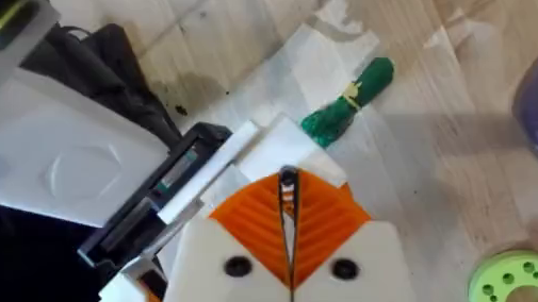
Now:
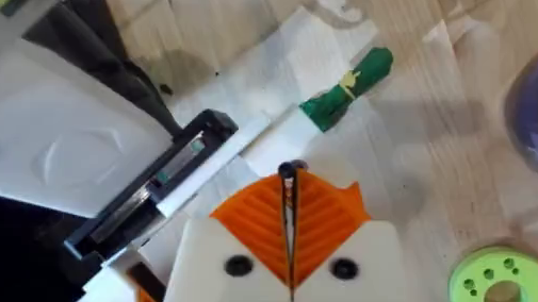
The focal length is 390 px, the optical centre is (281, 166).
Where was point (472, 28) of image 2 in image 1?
[473, 31]
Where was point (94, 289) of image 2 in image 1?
[108, 295]
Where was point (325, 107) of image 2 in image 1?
[330, 118]
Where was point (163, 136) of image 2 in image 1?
[161, 150]
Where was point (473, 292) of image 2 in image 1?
[493, 298]
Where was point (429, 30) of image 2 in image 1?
[430, 37]
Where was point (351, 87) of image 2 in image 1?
[354, 98]
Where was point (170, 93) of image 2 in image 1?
[185, 113]
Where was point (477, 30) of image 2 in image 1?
[479, 32]
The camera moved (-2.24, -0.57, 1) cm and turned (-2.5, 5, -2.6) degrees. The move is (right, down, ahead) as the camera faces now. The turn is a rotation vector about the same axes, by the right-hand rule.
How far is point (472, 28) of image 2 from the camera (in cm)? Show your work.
Same point in image 1: (473, 31)
Lens distortion: small
Without the rotation = (473, 31) rotated by (2.5, -5, 2.6) degrees = (441, 25)
Disparity in x = 441 - 472 = -31 px
Pixels from centre = 441 - 281 = 160 px
Depth = (focal length * move right - pixels from centre * move ahead) / disparity = (390 * (-2.24) - 160 * 1) / (-31) = (-873.6 - 160) / (-31) = -1033.6 / (-31) = 33.3 cm
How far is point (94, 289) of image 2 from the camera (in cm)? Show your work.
Same point in image 1: (108, 295)
Lens distortion: small
Without the rotation = (108, 295) rotated by (2.5, -5, 2.6) degrees = (63, 273)
Disparity in x = 63 - 94 = -31 px
Pixels from centre = 63 - 281 = -218 px
Depth = (focal length * move right - pixels from centre * move ahead) / disparity = (390 * (-2.24) - (-218) * 1) / (-31) = (-873.6 - (-218)) / (-31) = -655.6 / (-31) = 21.1 cm
